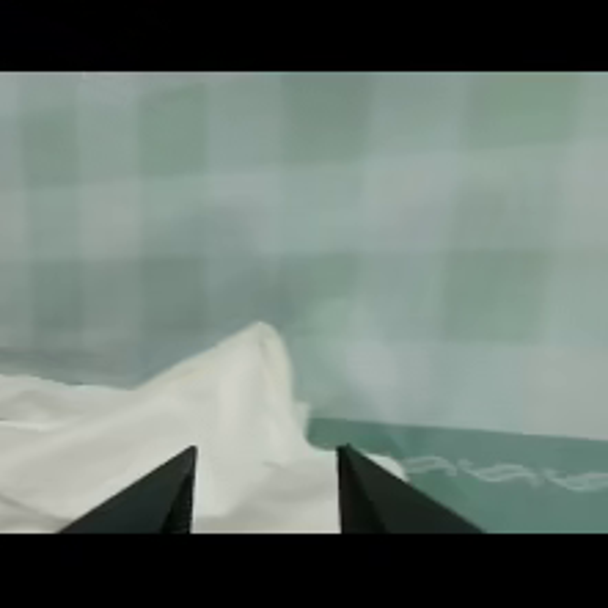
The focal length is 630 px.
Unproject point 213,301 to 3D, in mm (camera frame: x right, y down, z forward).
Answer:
(-46, -1, 318)

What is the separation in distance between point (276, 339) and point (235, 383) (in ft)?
0.101

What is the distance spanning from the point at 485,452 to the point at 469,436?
0.033 ft

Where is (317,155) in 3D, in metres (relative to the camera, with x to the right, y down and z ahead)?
(0.006, -0.066, 0.285)

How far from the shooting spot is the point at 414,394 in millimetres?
291

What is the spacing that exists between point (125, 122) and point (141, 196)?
1.47 inches

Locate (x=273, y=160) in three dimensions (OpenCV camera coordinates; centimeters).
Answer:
(-1.4, -6.6, 29.3)

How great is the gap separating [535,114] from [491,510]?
17.0cm

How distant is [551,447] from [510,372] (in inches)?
1.43

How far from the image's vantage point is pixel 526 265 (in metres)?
0.263

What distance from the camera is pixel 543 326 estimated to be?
0.265 m

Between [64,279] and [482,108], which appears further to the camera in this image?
[64,279]

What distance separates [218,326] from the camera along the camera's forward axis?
1.048ft

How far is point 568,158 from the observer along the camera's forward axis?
251 mm

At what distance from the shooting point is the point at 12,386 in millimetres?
363

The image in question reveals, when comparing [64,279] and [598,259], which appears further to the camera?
[64,279]

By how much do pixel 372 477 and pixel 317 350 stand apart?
0.456 feet

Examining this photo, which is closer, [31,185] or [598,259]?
[598,259]

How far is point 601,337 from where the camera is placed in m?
0.259

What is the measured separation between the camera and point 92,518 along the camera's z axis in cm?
13.3

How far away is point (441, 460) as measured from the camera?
292 mm
